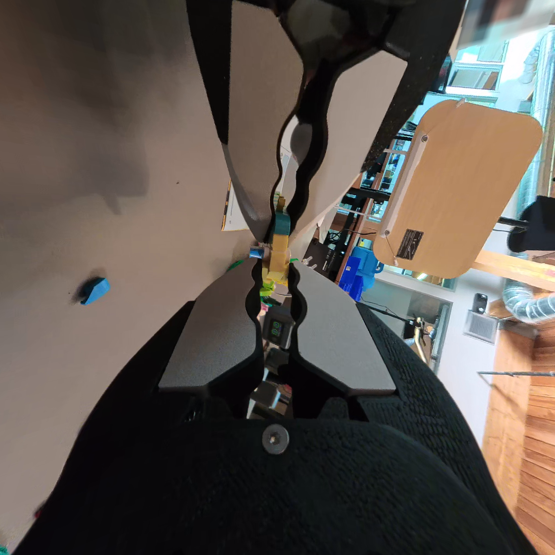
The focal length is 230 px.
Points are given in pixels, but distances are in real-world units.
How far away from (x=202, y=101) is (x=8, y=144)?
0.110 meters

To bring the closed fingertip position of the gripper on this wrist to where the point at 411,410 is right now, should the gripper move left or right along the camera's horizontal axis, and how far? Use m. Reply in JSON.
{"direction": "right", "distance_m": 0.034}

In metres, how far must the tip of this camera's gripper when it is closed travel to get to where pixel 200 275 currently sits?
0.103

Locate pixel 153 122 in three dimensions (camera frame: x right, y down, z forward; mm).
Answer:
(-69, -87, 130)

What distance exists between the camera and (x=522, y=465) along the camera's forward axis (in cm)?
280.3

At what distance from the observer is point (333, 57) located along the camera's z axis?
98 millimetres

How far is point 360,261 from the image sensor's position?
2.016m

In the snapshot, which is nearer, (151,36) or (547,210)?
(151,36)

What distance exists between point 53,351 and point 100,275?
4.5cm

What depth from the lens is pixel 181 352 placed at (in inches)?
2.90

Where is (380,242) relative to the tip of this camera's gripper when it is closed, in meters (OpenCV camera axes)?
(0.246, -0.076, 0.411)

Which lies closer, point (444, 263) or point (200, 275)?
point (200, 275)

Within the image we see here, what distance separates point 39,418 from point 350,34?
0.236 m

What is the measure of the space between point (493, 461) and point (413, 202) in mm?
4170

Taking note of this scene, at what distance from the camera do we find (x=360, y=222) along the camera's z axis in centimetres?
192.1

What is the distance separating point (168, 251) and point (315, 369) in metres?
0.146

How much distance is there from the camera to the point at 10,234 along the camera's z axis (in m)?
0.093

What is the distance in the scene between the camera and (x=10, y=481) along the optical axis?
0.124m

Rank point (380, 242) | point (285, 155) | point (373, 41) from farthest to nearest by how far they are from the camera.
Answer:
point (380, 242), point (285, 155), point (373, 41)

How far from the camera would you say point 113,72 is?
106 millimetres

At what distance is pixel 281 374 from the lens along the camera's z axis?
579 millimetres

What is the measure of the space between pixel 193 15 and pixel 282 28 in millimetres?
28

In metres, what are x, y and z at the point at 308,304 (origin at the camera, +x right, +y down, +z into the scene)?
(0.012, 0.011, 0.094)

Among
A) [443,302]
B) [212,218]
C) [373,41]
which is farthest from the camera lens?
[443,302]

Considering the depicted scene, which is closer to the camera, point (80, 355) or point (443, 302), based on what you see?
point (80, 355)

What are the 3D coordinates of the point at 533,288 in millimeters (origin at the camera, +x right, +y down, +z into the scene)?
(3073, 137, 2796)

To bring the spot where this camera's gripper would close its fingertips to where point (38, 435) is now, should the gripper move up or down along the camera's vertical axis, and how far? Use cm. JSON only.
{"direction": "down", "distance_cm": 9.7}
